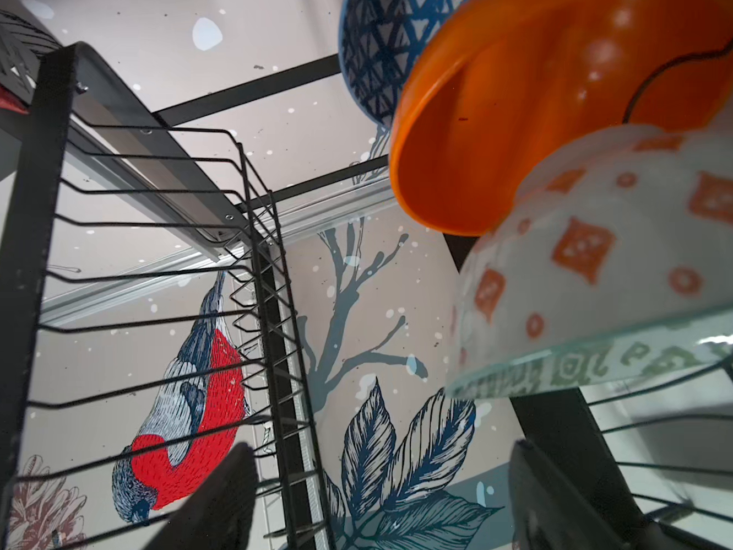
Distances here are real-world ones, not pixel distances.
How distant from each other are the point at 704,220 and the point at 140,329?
0.808m

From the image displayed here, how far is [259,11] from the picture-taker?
371 mm

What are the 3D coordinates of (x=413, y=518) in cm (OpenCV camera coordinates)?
(6.9, 32.8, 56.1)

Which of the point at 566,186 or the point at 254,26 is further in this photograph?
the point at 254,26

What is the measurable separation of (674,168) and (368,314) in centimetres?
59.3

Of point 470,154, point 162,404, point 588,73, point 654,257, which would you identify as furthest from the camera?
point 162,404

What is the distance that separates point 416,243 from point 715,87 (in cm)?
56.8

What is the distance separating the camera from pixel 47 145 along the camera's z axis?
0.475 ft

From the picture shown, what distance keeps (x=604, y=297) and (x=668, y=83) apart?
0.099 m

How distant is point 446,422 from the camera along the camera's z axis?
58.6cm

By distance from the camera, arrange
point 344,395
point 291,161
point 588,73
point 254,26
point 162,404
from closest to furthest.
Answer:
point 588,73 < point 254,26 < point 291,161 < point 344,395 < point 162,404

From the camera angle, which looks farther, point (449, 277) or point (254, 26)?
point (449, 277)

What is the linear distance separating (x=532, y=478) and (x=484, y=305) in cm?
3.6

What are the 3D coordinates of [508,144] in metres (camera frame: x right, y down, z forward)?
(0.065, -0.056, 0.164)

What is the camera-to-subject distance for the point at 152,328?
0.705 m

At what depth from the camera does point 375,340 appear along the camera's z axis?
2.094 ft

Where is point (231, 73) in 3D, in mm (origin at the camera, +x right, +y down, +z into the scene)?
(-157, -221, 425)

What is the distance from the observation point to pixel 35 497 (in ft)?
2.156

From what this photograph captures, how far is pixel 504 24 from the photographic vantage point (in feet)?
0.279

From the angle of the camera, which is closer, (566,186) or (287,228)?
(566,186)

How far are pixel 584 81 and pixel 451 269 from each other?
0.522m

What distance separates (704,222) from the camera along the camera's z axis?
0.193 feet

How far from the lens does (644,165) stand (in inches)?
2.78
